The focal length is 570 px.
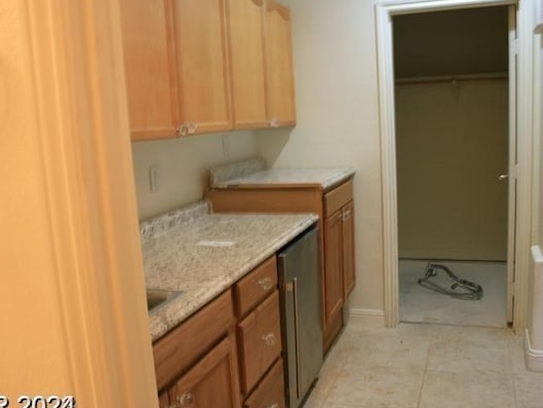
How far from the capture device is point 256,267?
2.07 meters

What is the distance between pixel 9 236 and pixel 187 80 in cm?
150

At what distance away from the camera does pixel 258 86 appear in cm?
296

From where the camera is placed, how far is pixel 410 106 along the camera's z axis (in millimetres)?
4927

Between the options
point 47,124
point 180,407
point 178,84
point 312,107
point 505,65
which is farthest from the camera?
point 505,65

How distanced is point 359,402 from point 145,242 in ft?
4.27

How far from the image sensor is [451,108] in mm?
4820

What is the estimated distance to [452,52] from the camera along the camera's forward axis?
15.0 ft

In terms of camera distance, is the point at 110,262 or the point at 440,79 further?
the point at 440,79

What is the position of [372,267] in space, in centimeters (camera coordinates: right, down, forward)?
(65, 41, 365)

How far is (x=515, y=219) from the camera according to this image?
336 cm

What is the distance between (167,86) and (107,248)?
4.64 ft

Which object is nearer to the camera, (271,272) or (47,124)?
(47,124)

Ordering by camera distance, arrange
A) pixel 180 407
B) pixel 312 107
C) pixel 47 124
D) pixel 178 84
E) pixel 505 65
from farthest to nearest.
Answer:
1. pixel 505 65
2. pixel 312 107
3. pixel 178 84
4. pixel 180 407
5. pixel 47 124

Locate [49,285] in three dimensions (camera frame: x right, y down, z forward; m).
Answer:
(-0.31, 0.11, 0.79)

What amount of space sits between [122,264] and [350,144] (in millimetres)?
2899

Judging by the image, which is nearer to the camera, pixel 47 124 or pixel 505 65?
pixel 47 124

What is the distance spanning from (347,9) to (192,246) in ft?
6.33

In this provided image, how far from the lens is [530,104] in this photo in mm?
3172

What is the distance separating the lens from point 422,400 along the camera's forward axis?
2.72m

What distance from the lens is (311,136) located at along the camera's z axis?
3.64m

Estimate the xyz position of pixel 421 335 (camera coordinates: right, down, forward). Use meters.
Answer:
(0.93, 0.81, 3.48)

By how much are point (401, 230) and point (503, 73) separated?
1572 mm
